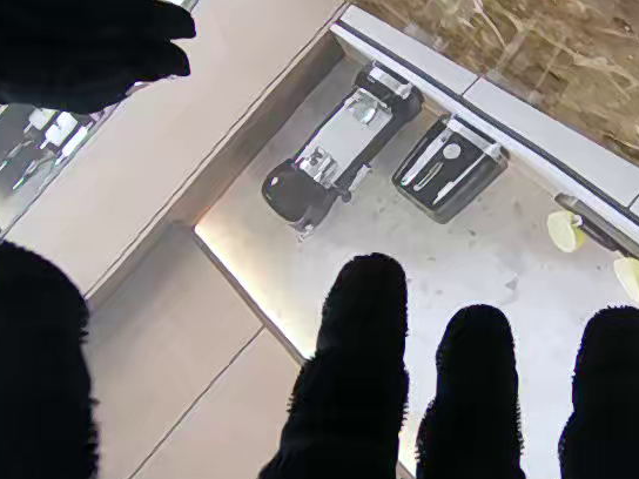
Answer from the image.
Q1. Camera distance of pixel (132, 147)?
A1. 97.5 centimetres

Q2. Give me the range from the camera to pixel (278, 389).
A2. 72.0 centimetres

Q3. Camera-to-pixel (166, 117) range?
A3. 96.8 centimetres

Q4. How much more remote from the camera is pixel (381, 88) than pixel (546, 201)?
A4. 13.2 centimetres

